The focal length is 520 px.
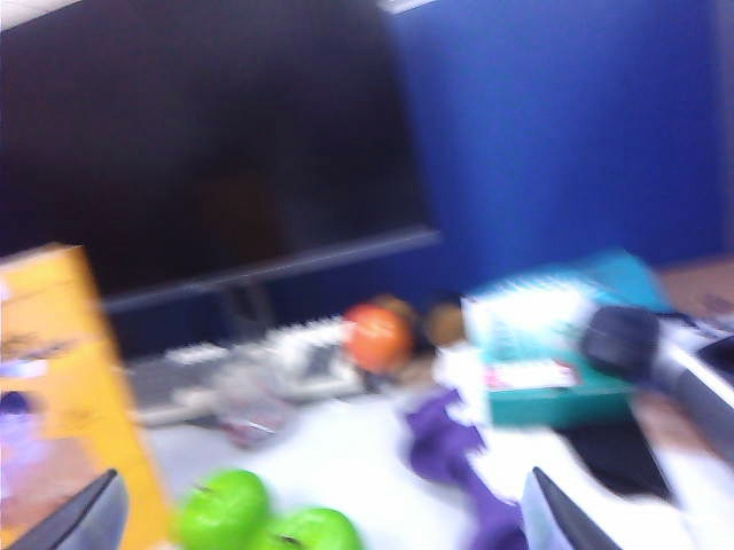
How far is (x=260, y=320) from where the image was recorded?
776 millimetres

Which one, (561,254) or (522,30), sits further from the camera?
(561,254)

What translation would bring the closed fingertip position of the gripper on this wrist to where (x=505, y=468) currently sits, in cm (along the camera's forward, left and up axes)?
(28.3, -10.4, -10.4)

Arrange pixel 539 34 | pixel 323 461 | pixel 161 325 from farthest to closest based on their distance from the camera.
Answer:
pixel 161 325, pixel 539 34, pixel 323 461

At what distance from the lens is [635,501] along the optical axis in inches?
13.36

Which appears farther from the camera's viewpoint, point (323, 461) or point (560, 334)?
point (323, 461)

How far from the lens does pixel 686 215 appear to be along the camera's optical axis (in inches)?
26.51

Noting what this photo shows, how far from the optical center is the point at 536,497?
0.087m

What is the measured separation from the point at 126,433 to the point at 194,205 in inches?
11.28

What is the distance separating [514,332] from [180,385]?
0.478 m

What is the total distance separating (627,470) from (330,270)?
1.641 feet

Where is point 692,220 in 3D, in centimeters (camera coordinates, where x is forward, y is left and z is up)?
(67.4, -41.0, 6.8)

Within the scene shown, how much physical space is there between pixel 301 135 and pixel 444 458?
0.375 meters

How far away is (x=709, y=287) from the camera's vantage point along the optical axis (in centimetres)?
63.1

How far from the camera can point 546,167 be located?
67.8 cm

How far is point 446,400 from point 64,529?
16.04 inches

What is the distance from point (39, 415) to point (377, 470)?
29.1 centimetres

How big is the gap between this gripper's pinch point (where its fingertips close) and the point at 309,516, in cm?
29.3

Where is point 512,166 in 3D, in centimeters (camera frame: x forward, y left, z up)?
(68.3, -18.1, 14.0)

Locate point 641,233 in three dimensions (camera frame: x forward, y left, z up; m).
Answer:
(0.689, -0.352, 0.053)

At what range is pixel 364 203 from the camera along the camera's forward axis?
1.978 ft

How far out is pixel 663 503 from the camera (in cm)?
33.1

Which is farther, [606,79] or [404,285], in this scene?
[404,285]

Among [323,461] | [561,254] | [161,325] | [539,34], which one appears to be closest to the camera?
[323,461]

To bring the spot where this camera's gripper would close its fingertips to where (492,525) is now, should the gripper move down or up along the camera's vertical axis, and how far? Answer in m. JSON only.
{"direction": "down", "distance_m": 0.123}

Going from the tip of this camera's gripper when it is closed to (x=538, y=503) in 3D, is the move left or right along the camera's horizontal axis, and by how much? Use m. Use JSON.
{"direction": "right", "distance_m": 0.036}

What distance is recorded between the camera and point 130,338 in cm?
87.2
